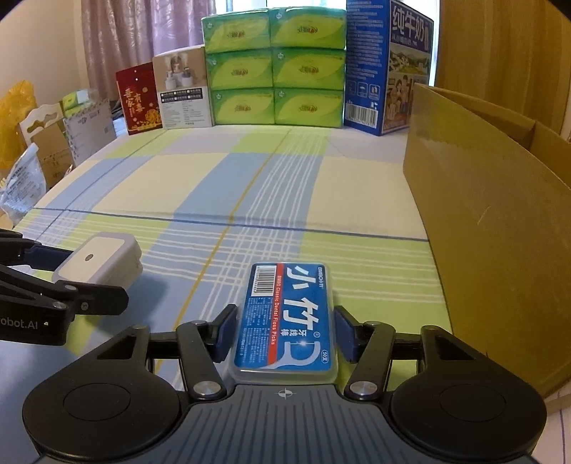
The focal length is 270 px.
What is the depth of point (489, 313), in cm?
11.2
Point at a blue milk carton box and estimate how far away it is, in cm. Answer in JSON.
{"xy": [389, 38], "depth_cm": 32.1}
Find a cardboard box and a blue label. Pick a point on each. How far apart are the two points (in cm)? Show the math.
Cardboard box: pixel (179, 70), depth ≈ 42.6 cm
Blue label: pixel (284, 327), depth ≈ 12.2 cm
Gap in the image plane ≈ 45.0 cm
Depth gap = 42.6 - 12.2 = 30.4 cm
Straight-line distance = √(gap in the image plane² + depth gap²) = √(45.0² + 30.4²) = 54.3 cm
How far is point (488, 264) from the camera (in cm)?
11.9
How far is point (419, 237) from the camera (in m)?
0.24
